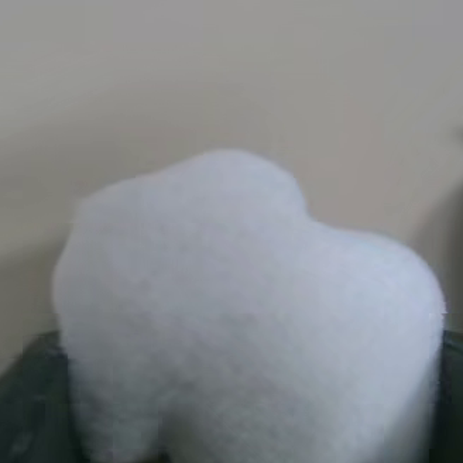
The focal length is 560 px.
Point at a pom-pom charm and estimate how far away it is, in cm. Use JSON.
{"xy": [246, 403], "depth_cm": 7.5}
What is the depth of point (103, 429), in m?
0.082
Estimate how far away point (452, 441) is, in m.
0.079
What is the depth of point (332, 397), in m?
0.074
